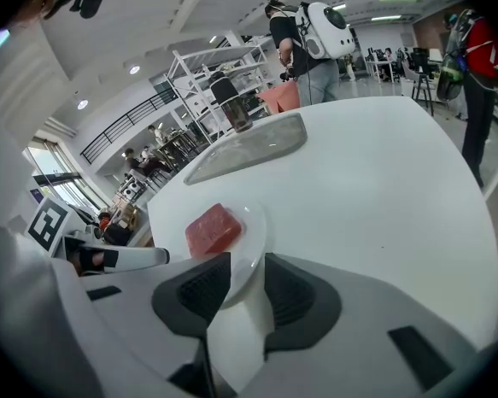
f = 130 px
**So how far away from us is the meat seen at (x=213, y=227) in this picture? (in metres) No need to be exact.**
0.14

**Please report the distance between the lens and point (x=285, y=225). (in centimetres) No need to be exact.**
13

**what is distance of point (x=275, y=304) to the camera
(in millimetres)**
84

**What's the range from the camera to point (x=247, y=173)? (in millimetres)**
237

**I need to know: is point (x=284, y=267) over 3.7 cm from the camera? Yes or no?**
yes

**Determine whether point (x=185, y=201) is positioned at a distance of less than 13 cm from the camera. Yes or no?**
no

